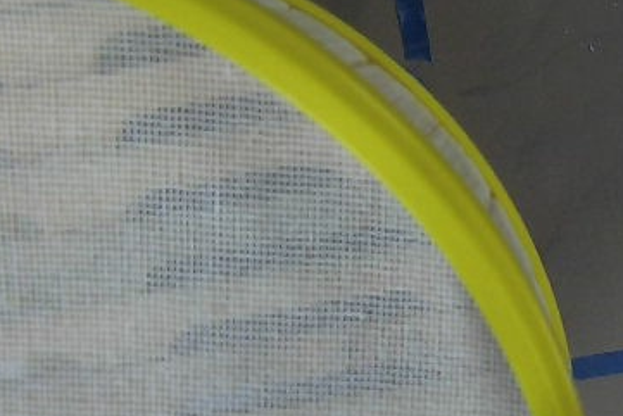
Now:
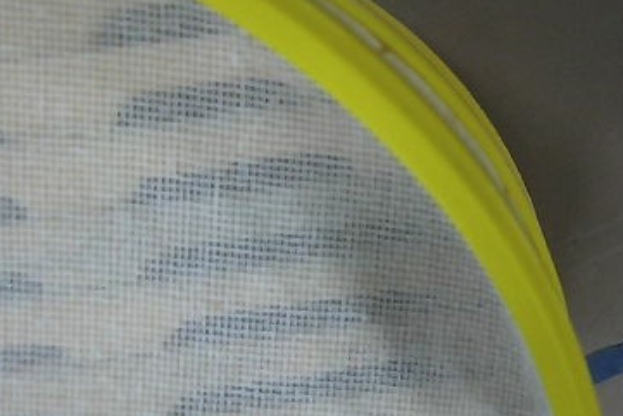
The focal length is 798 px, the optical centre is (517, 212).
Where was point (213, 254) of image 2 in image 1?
moved
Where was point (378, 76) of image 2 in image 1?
moved
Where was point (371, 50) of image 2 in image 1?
moved
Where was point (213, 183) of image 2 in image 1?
moved
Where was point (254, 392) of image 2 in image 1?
moved
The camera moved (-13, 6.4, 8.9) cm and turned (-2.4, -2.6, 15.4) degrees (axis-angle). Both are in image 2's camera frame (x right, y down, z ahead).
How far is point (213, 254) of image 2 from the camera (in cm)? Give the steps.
Match in image 1: it moved, so can't triangulate
Depth by eye ~ 14.7 cm
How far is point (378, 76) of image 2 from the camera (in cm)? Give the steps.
Match in image 1: it moved, so can't triangulate
Depth by eye ~ 10.5 cm
